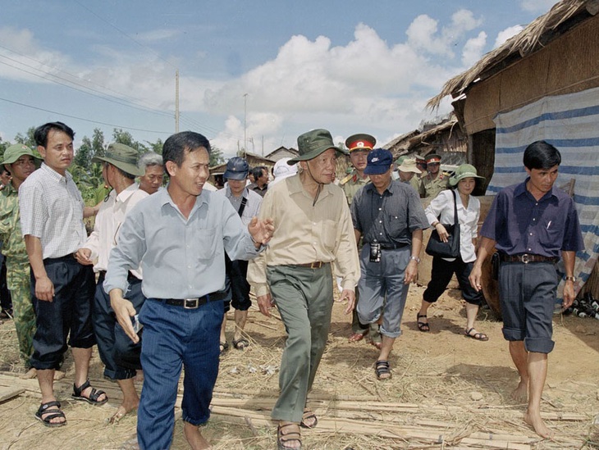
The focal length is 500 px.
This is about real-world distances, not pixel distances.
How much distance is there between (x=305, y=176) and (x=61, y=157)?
6.39 feet

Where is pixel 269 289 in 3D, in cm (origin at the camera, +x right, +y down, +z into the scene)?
(-22, 48, 369)

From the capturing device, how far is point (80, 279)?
13.6 feet

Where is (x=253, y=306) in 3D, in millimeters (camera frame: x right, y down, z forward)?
(-715, 1288, 7844)

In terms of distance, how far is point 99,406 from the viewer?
14.0 ft

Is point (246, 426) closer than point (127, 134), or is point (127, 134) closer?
point (246, 426)

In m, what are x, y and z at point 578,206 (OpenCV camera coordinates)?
(3.51, -0.23, 6.28)

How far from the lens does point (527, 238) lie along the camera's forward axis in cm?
384

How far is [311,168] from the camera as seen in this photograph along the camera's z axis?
3598 mm

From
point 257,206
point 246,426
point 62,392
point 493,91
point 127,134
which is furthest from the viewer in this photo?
point 127,134

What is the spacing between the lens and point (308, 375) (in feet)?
11.9

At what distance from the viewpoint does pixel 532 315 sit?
3.75 m

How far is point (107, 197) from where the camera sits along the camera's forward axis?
4066mm

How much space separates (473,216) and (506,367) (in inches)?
69.3

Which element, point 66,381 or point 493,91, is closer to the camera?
point 66,381

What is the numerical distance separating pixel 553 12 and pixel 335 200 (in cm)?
393

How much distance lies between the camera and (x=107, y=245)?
381 cm

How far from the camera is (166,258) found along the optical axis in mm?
2959

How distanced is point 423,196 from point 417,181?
0.33m

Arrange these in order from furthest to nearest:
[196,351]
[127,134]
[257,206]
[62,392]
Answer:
[127,134]
[257,206]
[62,392]
[196,351]

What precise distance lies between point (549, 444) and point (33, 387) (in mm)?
4291

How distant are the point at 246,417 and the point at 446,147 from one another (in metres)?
12.5
